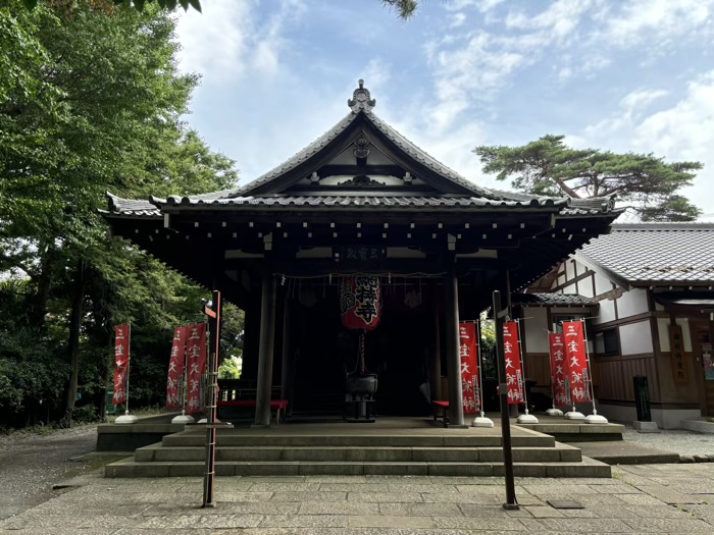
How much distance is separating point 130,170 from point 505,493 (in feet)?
39.5

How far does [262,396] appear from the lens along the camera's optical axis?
303 inches

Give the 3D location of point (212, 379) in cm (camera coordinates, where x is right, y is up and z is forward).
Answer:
(-161, -126, 512)

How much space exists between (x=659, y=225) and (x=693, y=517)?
15895 millimetres

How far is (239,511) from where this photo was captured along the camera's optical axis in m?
4.71

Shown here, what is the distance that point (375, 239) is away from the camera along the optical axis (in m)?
8.17

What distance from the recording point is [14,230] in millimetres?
11398

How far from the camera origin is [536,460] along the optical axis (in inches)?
252

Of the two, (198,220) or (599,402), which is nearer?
(198,220)

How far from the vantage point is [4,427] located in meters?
12.9

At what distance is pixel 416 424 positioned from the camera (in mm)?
8406

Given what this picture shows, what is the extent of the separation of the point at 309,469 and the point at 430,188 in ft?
18.0

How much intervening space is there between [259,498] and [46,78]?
11.7 m

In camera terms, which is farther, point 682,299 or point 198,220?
point 682,299

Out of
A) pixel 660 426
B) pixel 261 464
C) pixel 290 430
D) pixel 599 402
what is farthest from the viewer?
pixel 599 402

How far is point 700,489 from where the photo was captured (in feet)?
18.6

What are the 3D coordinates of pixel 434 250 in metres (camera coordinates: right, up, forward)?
(1.38, 0.31, 8.19)

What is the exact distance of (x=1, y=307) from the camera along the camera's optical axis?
14914mm

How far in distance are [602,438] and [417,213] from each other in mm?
5388

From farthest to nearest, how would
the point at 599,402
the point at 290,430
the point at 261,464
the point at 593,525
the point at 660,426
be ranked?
1. the point at 599,402
2. the point at 660,426
3. the point at 290,430
4. the point at 261,464
5. the point at 593,525

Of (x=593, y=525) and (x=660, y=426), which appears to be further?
(x=660, y=426)

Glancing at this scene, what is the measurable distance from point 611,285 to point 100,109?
15124mm

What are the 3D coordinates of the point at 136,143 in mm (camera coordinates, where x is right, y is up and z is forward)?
(-6035, 3401, 12500)
